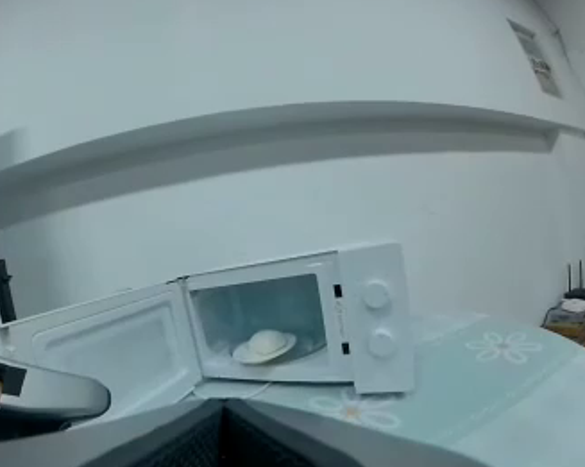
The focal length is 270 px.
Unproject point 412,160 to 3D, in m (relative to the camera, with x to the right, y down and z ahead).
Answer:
(0.562, -0.339, 1.259)

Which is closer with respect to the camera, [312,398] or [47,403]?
[47,403]

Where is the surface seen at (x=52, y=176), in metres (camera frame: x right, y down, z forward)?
(-0.874, -0.242, 0.751)

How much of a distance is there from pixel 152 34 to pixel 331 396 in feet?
4.03

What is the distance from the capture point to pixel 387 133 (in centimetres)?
123.3

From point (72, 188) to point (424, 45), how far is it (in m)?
1.68

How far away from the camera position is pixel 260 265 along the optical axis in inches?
19.87

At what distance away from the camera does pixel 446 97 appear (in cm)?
116.8

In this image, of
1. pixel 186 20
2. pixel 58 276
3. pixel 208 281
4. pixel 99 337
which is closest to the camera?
pixel 99 337

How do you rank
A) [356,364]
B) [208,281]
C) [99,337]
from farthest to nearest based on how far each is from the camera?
[208,281]
[356,364]
[99,337]

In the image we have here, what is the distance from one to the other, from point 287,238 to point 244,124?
45.1 centimetres

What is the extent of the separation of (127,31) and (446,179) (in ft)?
5.00

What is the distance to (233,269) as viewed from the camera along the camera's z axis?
1.703 ft

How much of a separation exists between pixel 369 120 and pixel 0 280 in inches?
58.12

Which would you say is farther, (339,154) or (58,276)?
(339,154)

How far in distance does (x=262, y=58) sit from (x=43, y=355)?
107.1 centimetres

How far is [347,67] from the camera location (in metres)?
1.01

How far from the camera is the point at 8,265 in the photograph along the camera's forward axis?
65.3cm

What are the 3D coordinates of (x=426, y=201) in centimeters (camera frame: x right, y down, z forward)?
(62.3, -15.2, 125.7)

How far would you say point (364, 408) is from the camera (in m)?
0.41

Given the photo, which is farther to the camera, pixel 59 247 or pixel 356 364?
pixel 59 247

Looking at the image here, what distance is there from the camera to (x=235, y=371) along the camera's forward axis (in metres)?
0.54

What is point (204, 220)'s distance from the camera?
3.048 feet
